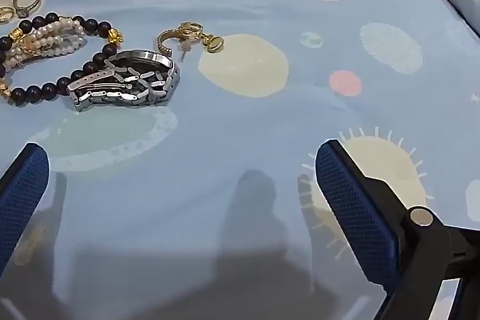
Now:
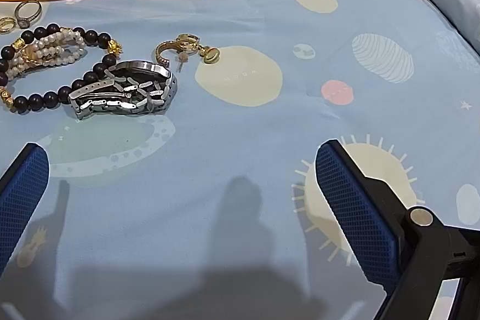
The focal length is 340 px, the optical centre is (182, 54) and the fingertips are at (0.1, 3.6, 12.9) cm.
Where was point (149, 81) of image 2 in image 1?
[151, 71]
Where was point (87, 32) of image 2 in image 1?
[87, 21]
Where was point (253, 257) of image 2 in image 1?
[263, 253]
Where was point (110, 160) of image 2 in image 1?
[111, 154]
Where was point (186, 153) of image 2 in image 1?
[190, 146]
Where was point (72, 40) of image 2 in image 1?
[71, 29]
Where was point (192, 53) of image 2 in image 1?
[195, 42]
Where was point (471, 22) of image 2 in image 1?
out of view
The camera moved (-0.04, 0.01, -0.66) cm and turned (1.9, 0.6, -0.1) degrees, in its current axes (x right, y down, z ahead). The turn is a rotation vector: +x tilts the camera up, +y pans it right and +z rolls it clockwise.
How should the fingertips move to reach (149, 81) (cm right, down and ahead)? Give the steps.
Same point in image 1: (151, 71)
Lens distortion: small
Corrected for the turn = (151, 71) rotated by (-1.9, -0.6, 0.1) degrees = (147, 82)
Parallax in x = 147 - 149 = -2 px, too small to triangulate
Depth ≈ 16.8 cm
Right of the camera = (x - centre x) × depth / focal length = (149 - 182) × 16.8 / 340 = -1.6 cm
Down from the camera = (y - centre y) × depth / focal length = (81 - 54) × 16.8 / 340 = 1.3 cm
From the fingertips = (right, down, depth) - fingertips = (-1.6, 1.3, 16.8) - (0.1, 3.6, 12.9) = (-1.7, -2.3, 3.9) cm
Is that point where the fingertips would close? no
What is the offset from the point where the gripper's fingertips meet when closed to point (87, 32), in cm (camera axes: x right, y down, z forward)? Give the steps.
Same point in image 1: (87, 21)
Lens distortion: small
Corrected for the turn = (87, 21) rotated by (-1.9, -0.6, 0.1) degrees = (83, 32)
Parallax in x = 83 - 87 = -4 px, too small to triangulate
Depth ≈ 19.7 cm
Right of the camera ≈ -5.7 cm
Down from the camera ≈ -1.3 cm
From the fingertips = (right, down, depth) - fingertips = (-5.7, -1.3, 19.7) - (0.1, 3.6, 12.9) = (-5.8, -4.9, 6.8) cm
Is that point where the fingertips would close? no
